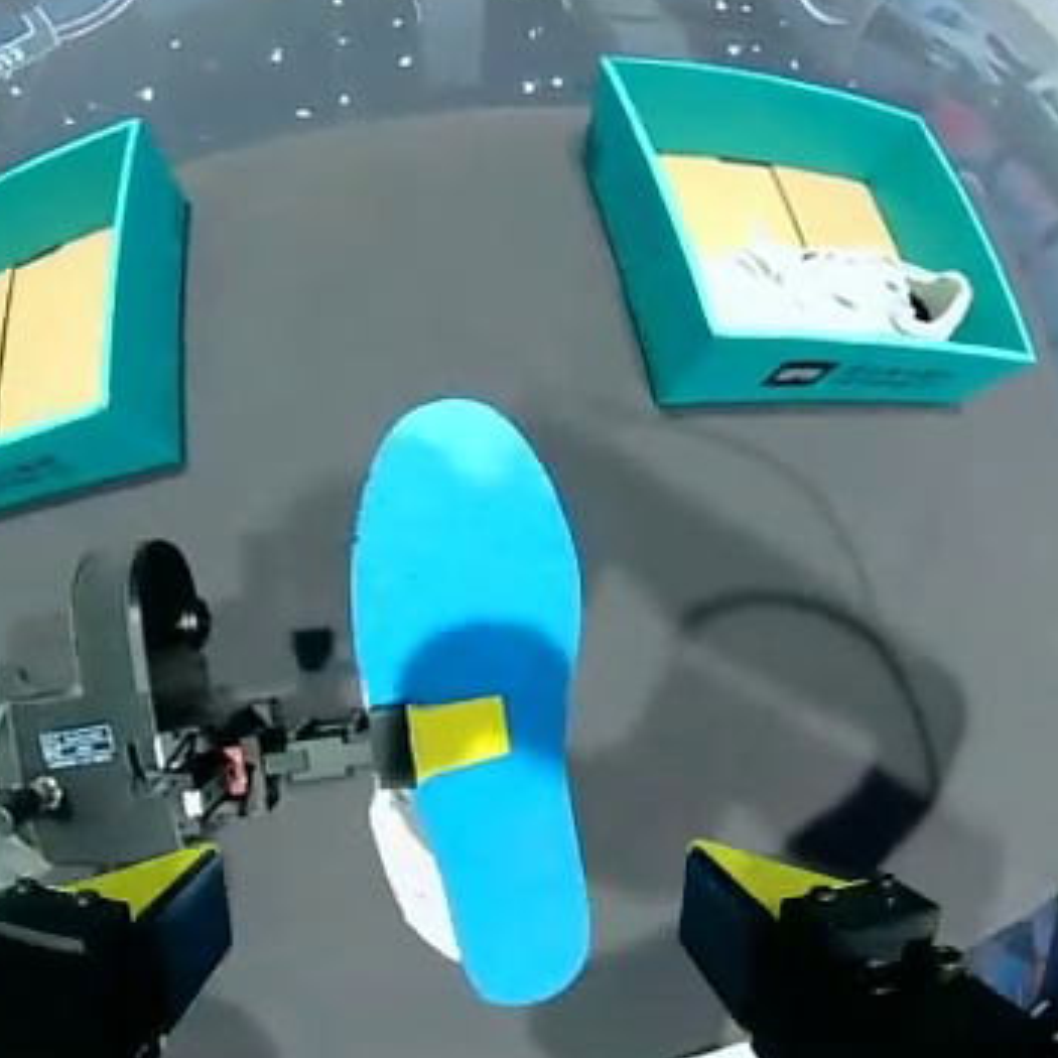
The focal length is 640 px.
(1) Does the insole at (473, 684) measure less than 5 cm from side to side? (Y/N)
Solution: N
